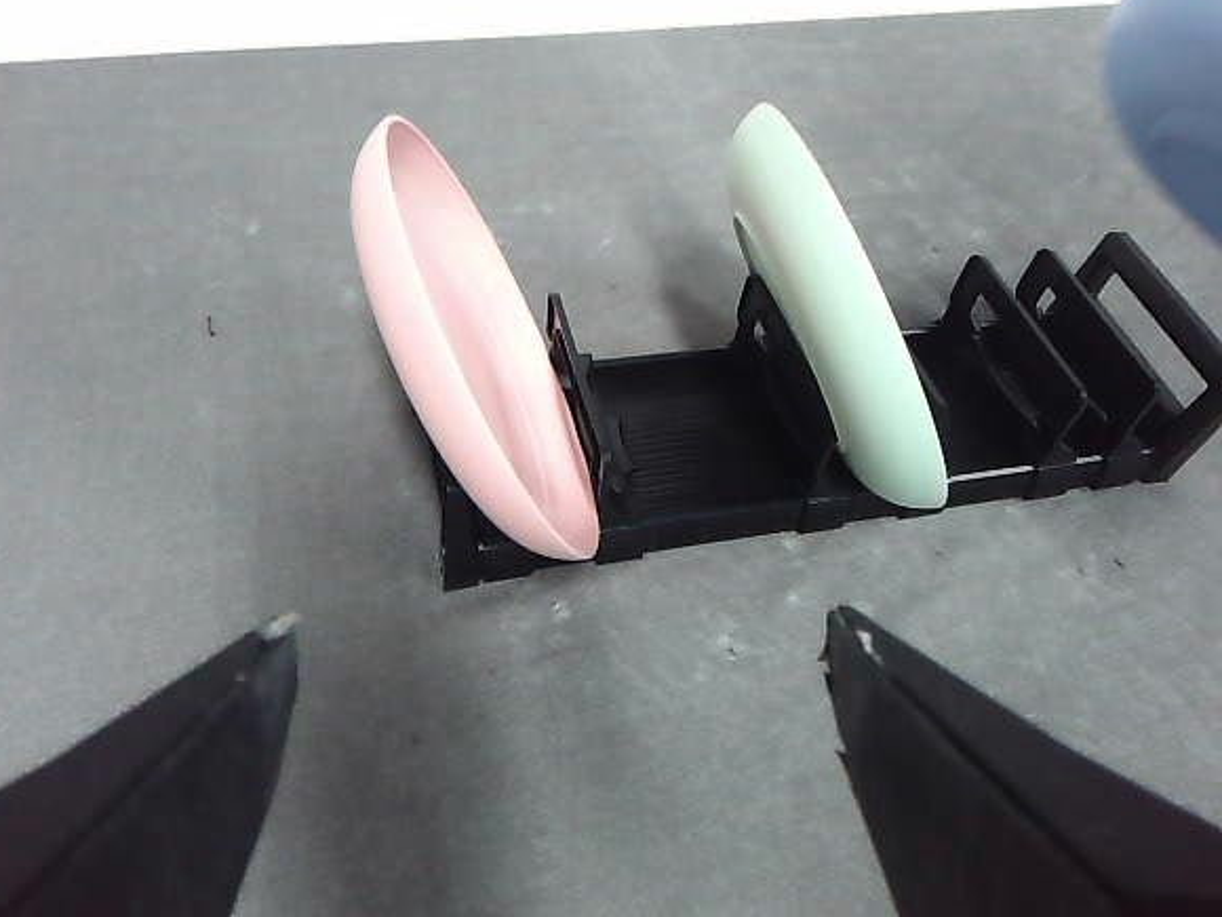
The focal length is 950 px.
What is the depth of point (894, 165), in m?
0.700
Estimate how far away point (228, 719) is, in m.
0.101
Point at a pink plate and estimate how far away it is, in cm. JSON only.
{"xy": [521, 426], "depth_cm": 42.2}
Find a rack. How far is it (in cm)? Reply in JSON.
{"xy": [708, 443], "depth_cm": 50.2}
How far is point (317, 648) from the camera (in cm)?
41.7
